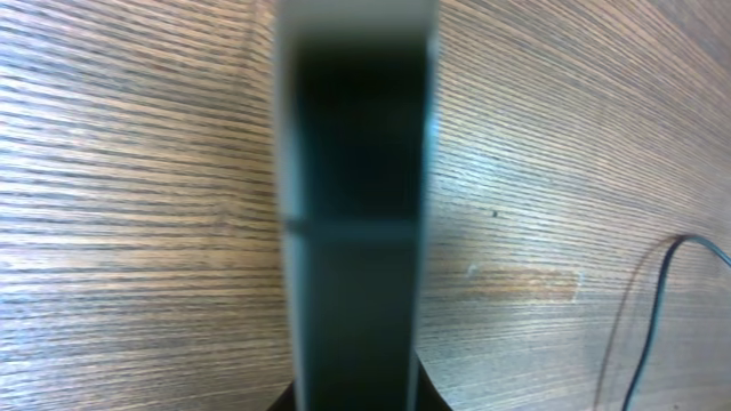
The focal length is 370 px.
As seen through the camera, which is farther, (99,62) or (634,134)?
(634,134)

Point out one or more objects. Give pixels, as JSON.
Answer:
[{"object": "phone", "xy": [355, 206]}]

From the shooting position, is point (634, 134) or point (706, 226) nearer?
point (634, 134)

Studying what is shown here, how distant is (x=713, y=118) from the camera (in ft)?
0.80

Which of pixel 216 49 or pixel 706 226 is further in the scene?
pixel 706 226

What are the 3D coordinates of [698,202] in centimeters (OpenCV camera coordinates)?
(23.4, -0.3, 25.8)

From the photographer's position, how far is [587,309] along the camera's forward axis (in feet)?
0.69

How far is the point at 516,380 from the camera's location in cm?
19.0

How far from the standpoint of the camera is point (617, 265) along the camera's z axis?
0.22 meters

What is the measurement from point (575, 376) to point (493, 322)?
9.3 cm

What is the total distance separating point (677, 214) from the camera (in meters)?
0.25

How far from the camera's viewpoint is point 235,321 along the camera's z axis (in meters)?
0.11

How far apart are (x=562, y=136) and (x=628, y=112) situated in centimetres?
5.6

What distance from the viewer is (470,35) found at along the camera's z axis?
13.5 centimetres

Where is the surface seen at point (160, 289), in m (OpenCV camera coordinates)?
(-0.056, 0.022, 0.100)

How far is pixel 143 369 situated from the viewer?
0.333 ft

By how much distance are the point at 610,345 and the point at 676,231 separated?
0.09m
